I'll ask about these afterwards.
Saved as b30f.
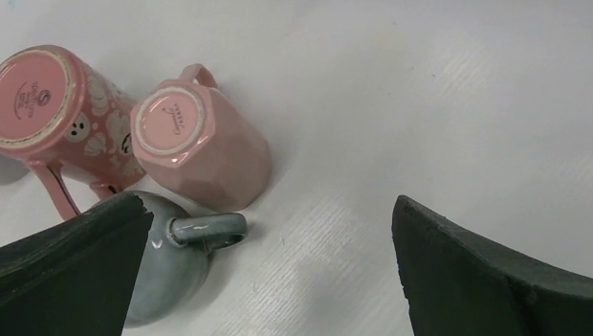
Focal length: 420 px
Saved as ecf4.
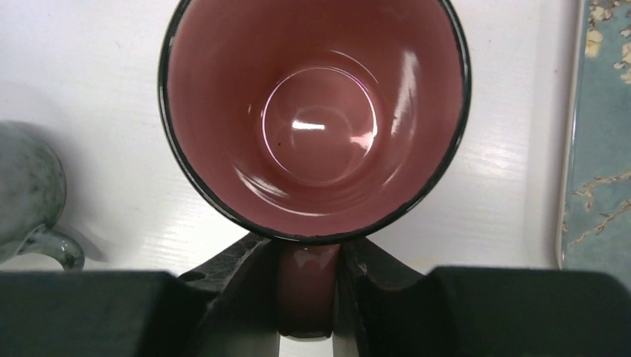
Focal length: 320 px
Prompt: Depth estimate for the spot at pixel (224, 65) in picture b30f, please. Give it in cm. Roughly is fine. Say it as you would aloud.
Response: thirty-nine centimetres

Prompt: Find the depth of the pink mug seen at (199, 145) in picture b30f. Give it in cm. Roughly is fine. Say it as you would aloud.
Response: twenty-five centimetres

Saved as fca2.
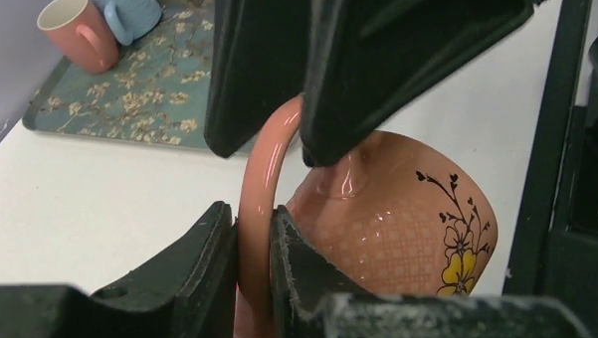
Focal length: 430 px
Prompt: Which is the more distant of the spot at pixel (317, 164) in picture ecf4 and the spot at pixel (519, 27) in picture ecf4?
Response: the spot at pixel (519, 27) in picture ecf4

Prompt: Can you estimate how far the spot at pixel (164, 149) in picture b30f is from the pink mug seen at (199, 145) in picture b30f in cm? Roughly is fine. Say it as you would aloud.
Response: two centimetres

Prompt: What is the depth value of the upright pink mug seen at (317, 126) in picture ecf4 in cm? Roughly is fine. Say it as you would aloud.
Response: thirteen centimetres

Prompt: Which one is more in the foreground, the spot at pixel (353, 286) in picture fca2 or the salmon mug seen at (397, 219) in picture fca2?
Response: the spot at pixel (353, 286) in picture fca2

